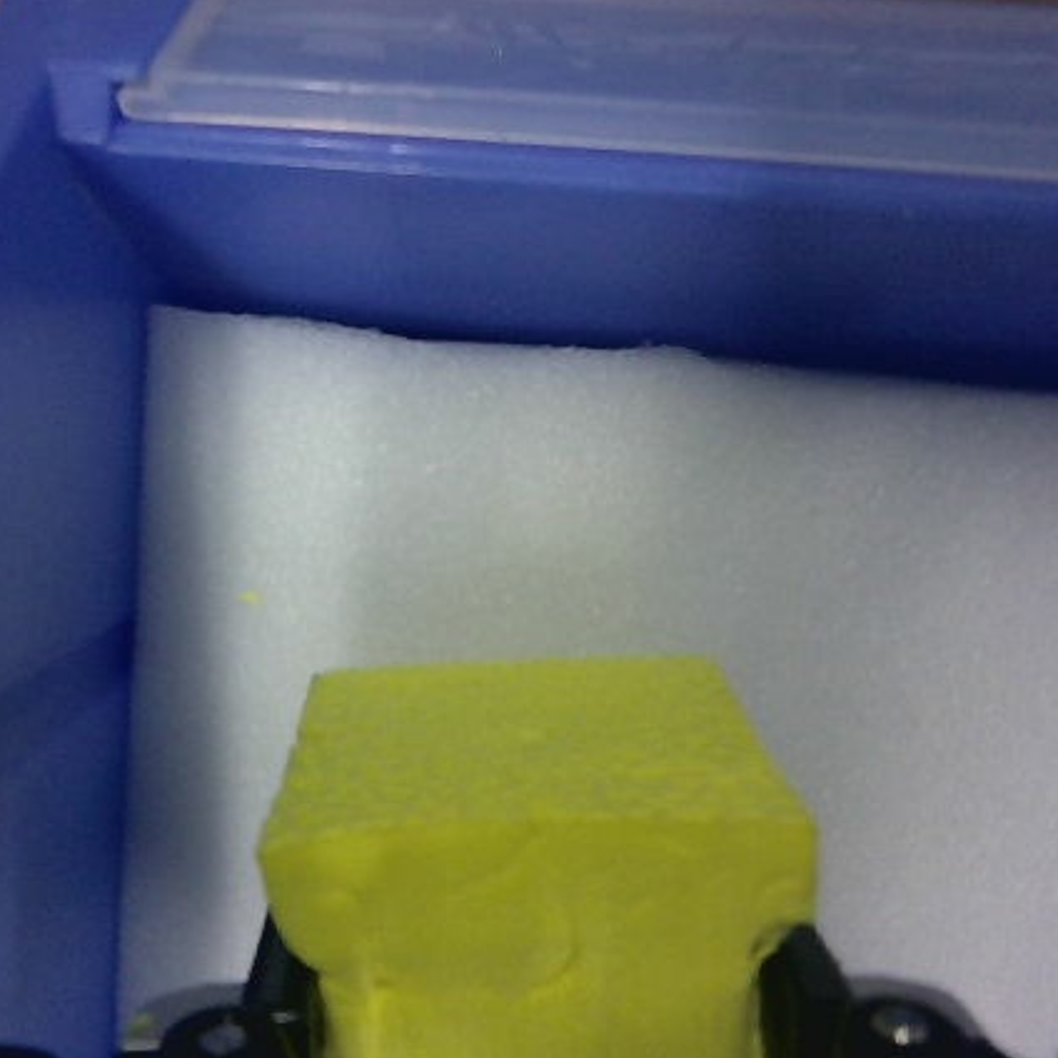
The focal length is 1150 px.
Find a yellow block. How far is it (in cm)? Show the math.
Pixel: (540, 907)
Edge pixels: (263, 879), (817, 879)
Size in the image = 817 - 263 = 554 px
Real size ≈ 6.4 cm
Depth = focal length · real size / size in the image = 1150 · 6.4 / 554 = 13.3 cm
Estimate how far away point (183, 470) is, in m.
0.19
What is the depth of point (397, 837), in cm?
13.3
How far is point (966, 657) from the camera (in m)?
0.18
